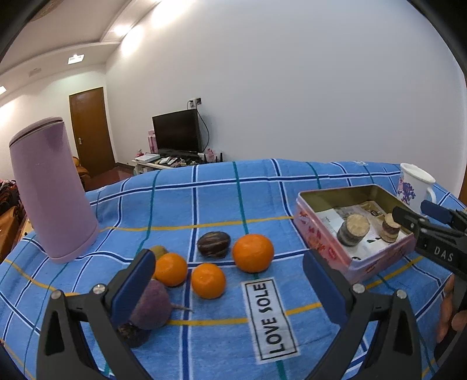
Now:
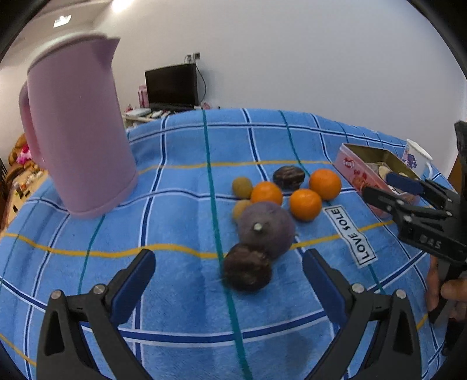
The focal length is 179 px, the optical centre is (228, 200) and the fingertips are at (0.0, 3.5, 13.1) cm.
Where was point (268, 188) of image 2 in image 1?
[169, 259]
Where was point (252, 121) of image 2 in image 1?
[198, 180]
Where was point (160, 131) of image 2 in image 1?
[119, 193]
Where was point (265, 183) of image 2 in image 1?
[168, 255]
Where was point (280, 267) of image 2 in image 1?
[156, 339]
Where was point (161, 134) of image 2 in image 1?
[119, 196]
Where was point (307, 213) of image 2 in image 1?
[202, 291]
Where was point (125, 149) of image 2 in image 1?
[86, 210]
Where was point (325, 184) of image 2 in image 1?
[246, 254]
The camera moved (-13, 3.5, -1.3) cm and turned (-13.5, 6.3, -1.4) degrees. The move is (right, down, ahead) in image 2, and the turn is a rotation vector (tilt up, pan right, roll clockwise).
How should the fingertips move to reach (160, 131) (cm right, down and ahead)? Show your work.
Same point in image 1: (119, 193)
Lens distortion: too large to triangulate
Depth ≈ 28.8 cm
Right of the camera ≈ -12.3 cm
Down from the camera ≈ -12.4 cm
Offset = (right, down, depth) − fingertips = (-12.3, -12.4, 28.8) − (0.0, 3.5, 13.1) = (-12.3, -15.9, 15.7) cm
Between the fingers? no
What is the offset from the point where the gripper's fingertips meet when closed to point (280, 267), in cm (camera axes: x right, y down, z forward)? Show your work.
Same point in image 1: (156, 339)
Lens distortion: too large to triangulate
Depth ≈ 15.0 cm
Right of the camera ≈ 4.7 cm
Down from the camera ≈ 6.2 cm
Offset = (right, down, depth) − fingertips = (4.7, 6.2, 15.0) − (0.0, 3.5, 13.1) = (4.7, 2.7, 1.9) cm
Between the fingers? no
